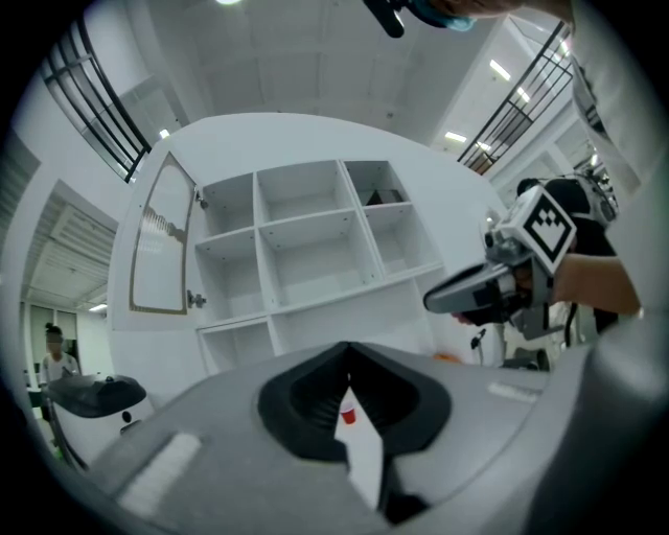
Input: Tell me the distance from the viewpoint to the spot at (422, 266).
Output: 611 mm.
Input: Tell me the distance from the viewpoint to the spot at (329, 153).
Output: 1104 mm.
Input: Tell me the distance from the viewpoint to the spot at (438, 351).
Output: 760 mm.
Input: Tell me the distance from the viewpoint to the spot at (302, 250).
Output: 827 mm.
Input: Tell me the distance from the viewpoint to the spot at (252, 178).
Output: 686 mm.
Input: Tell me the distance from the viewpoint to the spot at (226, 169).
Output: 944 mm.
